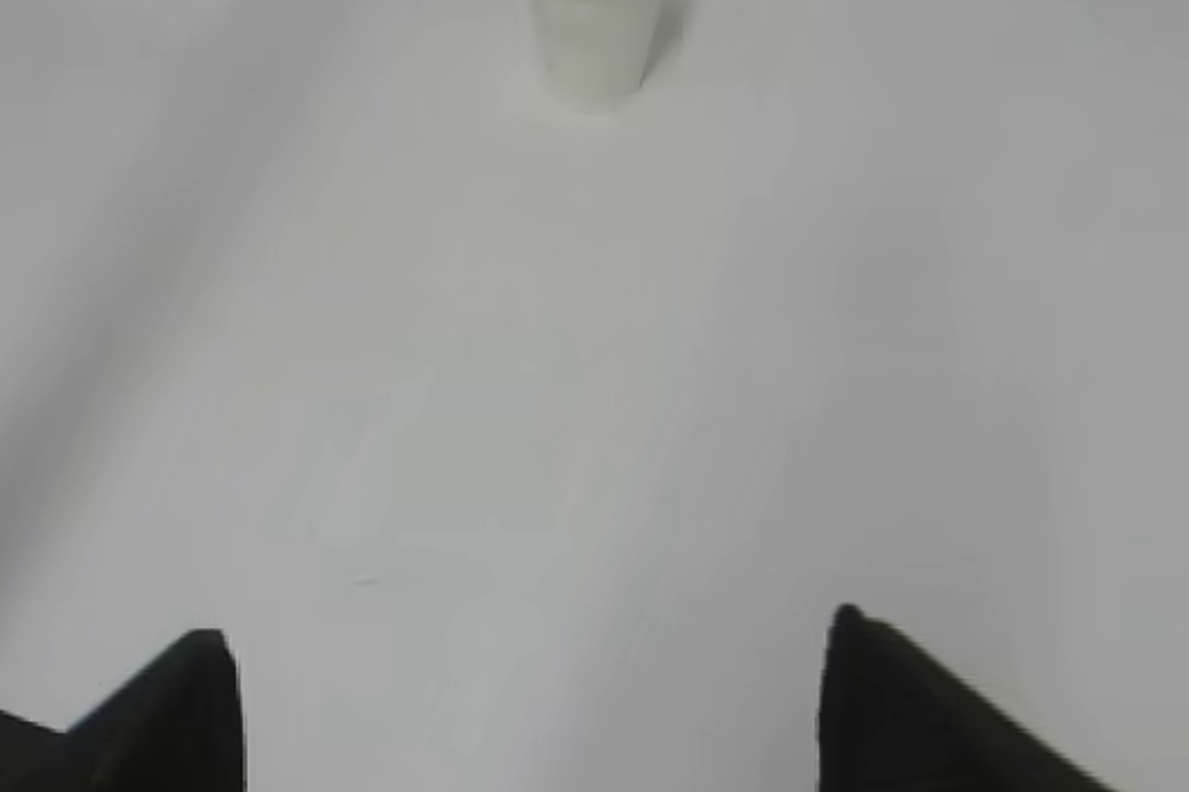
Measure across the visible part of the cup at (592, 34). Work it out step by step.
Real span: about 5.9 cm
Endpoints: (534, 34), (654, 34)
Apparent span = 654 - 534 = 120 px
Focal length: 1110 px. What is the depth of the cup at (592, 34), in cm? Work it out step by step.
Distance = focal length * real span / apparent span = 1110 * 5.9 / 120 = 54.6 cm
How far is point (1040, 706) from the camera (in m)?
0.45
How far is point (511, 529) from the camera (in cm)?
48.1
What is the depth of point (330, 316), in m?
0.53
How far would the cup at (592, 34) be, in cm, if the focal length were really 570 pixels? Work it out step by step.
Distance = focal length * real span / apparent span = 570 * 5.9 / 120 = 28.0 cm
